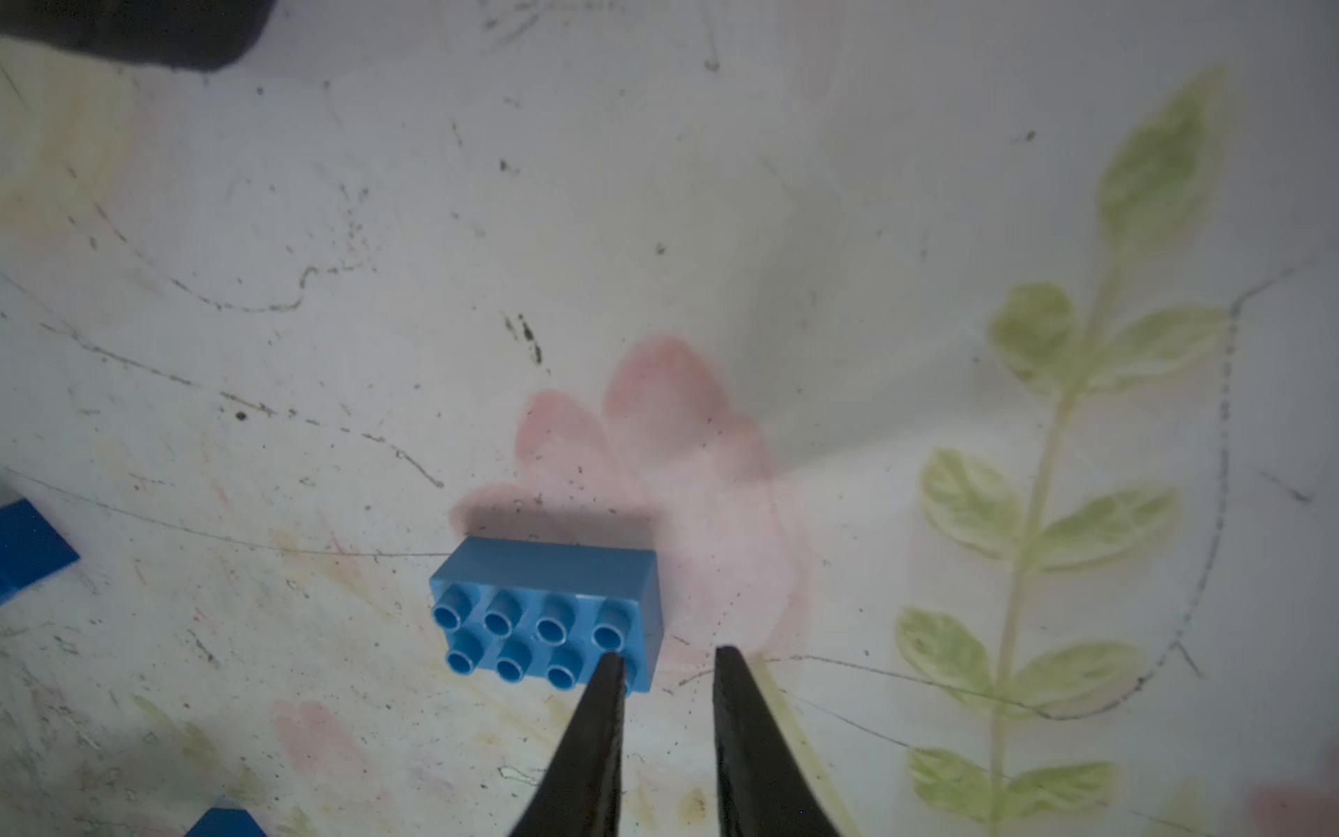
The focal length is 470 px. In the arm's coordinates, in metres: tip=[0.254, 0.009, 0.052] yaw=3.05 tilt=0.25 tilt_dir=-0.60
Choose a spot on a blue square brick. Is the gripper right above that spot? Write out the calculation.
Blue square brick: pixel (532, 605)
Going straight down, the gripper lands at: (698, 547)
Error right in the image ~ -0.043 m
Error up in the image ~ -0.012 m
Image right, in the arm's axes = (cos(yaw), sin(yaw)) = (cos(3.05), sin(3.05)) = (-0.996, 0.091)
Image up, in the arm's axes = (-sin(yaw), cos(yaw)) = (-0.091, -0.996)
Move = error right * image right + error up * image up = -0.043 * (-0.996, 0.091) + (-0.012) * (-0.091, -0.996) = (0.044, 0.008) m
Target = tip + move = (0.254, 0.009) + (0.044, 0.008) = (0.298, 0.017) m
Length of the move = sqrt(0.044**2 + 0.008**2) = 0.045 m
Lined up (within 0.02 m)? 0.045 >= 0.02, so no
